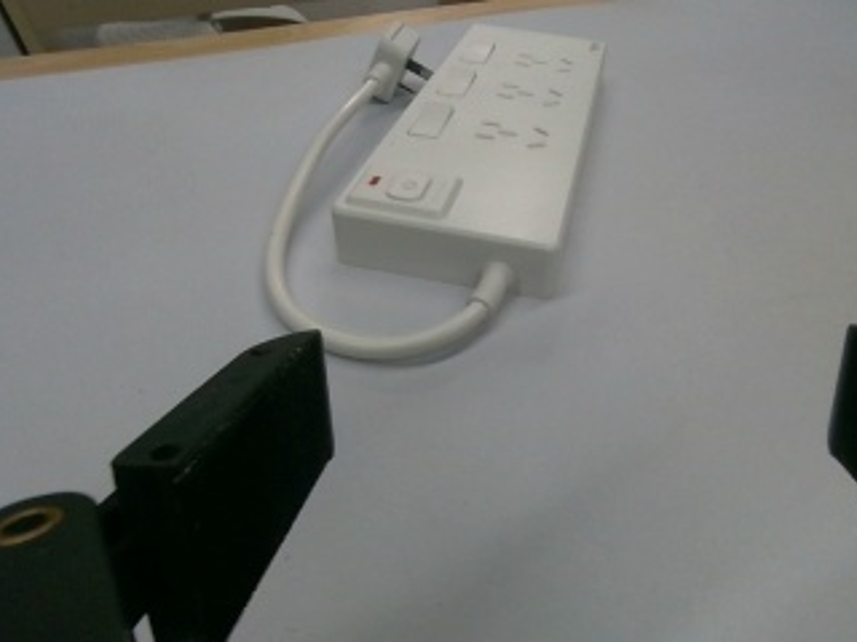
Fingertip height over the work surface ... 6.6 centimetres
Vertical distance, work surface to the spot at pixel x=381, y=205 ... 2.6 centimetres
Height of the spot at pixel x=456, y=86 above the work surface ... 2.6 centimetres
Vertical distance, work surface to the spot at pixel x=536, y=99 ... 2.4 centimetres
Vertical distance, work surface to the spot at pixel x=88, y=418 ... 0.0 centimetres
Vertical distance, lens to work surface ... 15.1 centimetres
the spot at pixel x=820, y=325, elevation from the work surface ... 0.0 centimetres
